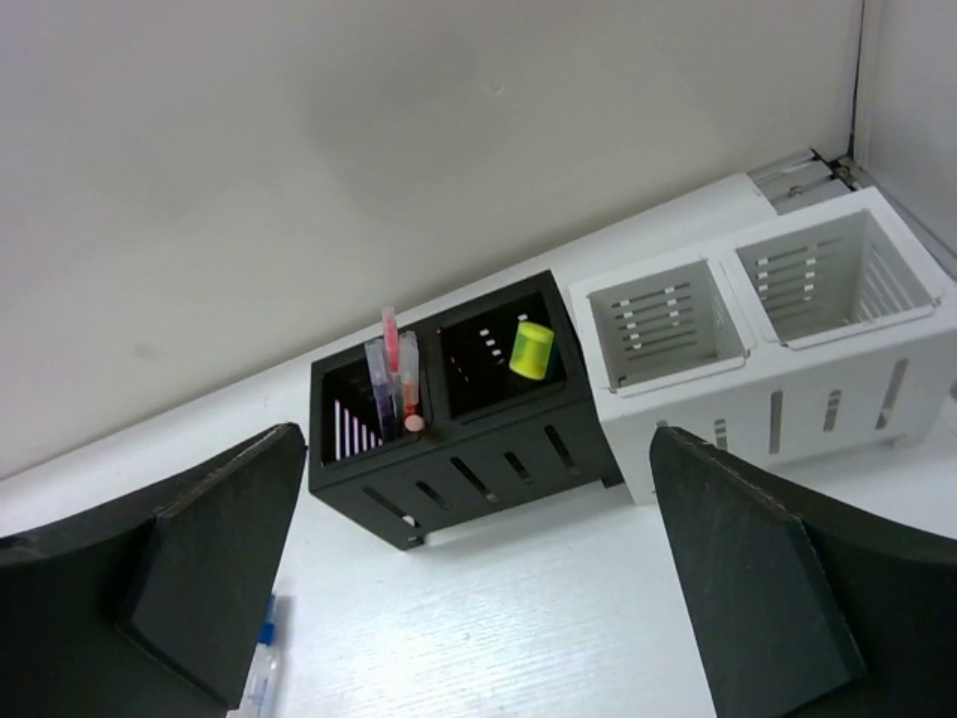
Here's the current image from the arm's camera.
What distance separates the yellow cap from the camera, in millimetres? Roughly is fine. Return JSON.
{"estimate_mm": 384}
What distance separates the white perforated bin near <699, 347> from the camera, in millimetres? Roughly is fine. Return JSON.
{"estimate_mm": 422}
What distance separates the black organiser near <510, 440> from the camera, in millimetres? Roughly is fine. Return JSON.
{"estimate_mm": 357}
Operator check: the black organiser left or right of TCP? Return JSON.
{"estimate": "right"}
